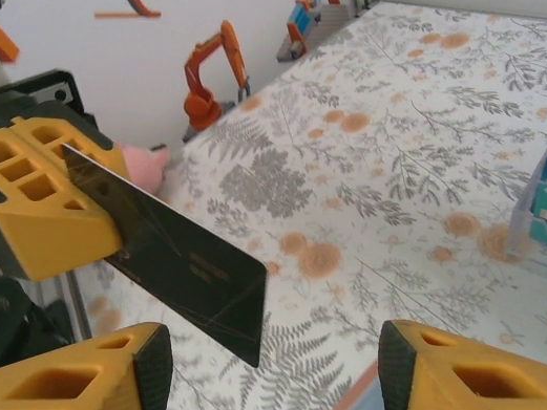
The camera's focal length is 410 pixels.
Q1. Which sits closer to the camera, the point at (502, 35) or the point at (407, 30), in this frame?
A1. the point at (502, 35)

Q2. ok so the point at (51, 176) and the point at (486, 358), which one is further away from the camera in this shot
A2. the point at (51, 176)

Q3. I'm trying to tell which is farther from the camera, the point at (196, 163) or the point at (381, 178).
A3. the point at (196, 163)

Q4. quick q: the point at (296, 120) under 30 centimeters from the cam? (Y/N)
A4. N

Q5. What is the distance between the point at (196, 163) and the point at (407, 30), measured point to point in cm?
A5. approx. 40.5 centimeters

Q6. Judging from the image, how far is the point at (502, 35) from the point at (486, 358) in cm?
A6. approx. 62.0 centimeters

